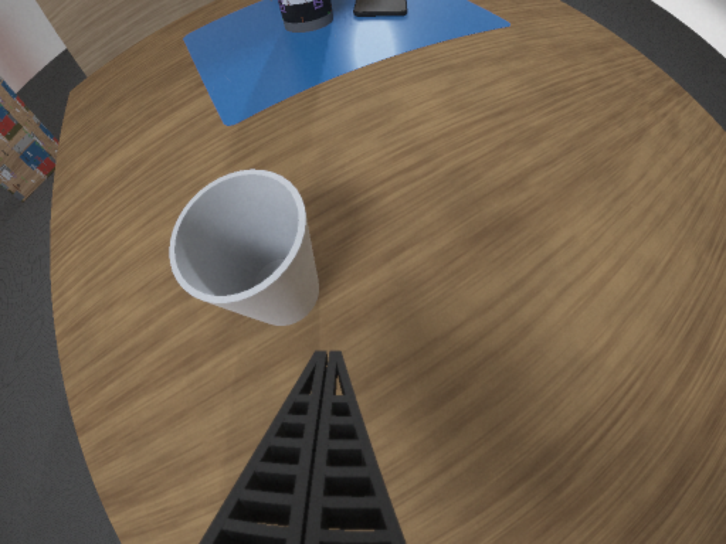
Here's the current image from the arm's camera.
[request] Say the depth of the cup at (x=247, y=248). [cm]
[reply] 20 centimetres
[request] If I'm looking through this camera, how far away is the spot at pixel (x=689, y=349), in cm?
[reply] 17 centimetres
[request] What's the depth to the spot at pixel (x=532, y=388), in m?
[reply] 0.18 metres
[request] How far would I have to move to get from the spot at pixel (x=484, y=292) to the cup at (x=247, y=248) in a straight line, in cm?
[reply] 15 centimetres
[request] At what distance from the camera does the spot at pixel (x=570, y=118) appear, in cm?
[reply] 26 centimetres
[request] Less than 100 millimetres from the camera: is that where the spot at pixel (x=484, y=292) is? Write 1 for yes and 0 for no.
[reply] 0
